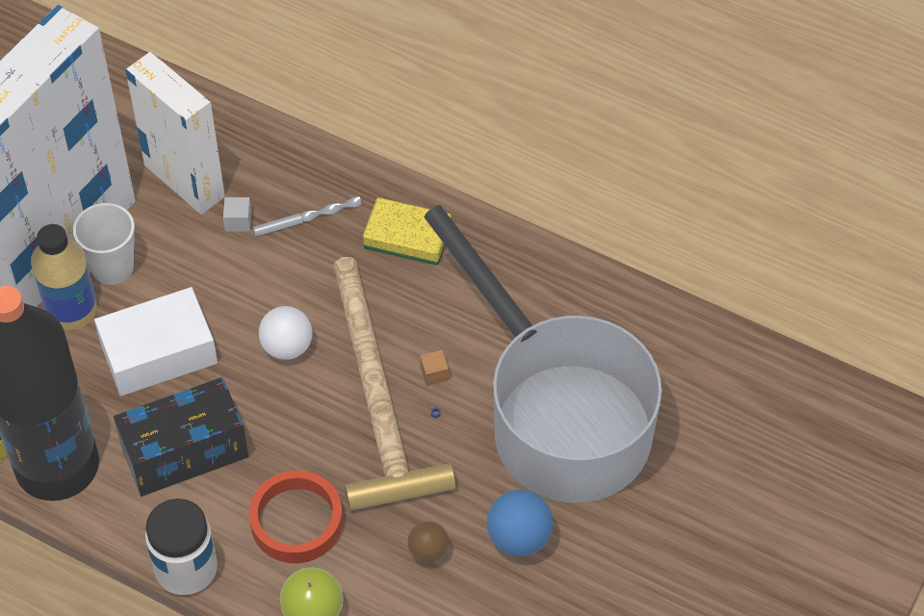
Tell me the distance from the camera to the pot at pixel (564, 393). [m] A rough figure will do.

The camera is 2.3 m from the pot at pixel (564, 393).

Distance of the pot at pixel (564, 393) relative to the ball at pixel (520, 523) (m)? A rough figure will do.

Looks like 0.2 m.

Is the camera more than 1.7 m away from the ball at pixel (520, 523)?

Yes

Please compute the straight-line distance between the hammer at pixel (380, 409) and the cube at pixel (237, 214). [m] A rough figure will do.

Estimated: 0.3 m.

Depth estimate for the surface at (566, 465), please. [m] A rough figure will do.

The depth is 2.2 m.

depth from camera for the hammer at pixel (380, 409)
[m] A rough figure will do.

Depth: 2.3 m.

Find the depth of the surface at (169, 371). [m] A rough figure will do.

Roughly 2.3 m.

